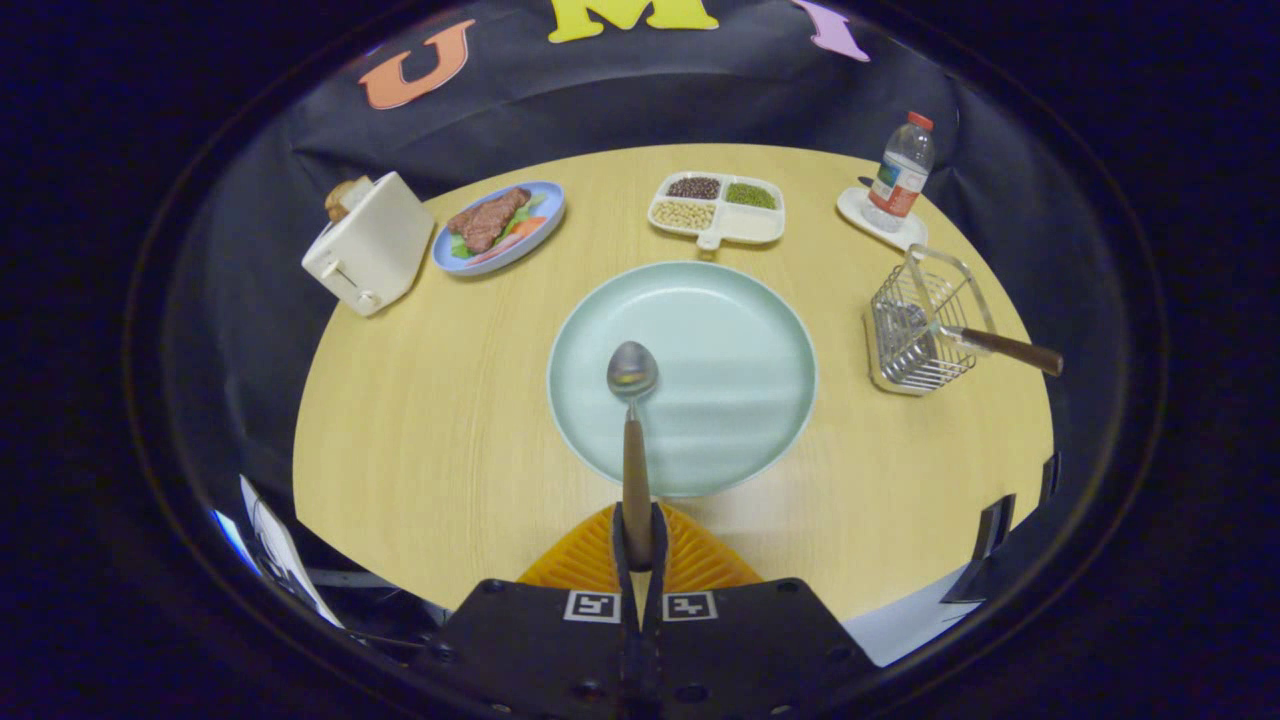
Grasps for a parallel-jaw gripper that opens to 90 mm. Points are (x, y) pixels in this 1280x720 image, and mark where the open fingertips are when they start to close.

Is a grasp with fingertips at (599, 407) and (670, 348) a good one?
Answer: Yes

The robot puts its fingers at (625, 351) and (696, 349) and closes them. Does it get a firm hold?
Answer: No

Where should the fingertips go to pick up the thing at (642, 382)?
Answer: [[598, 374], [670, 375]]

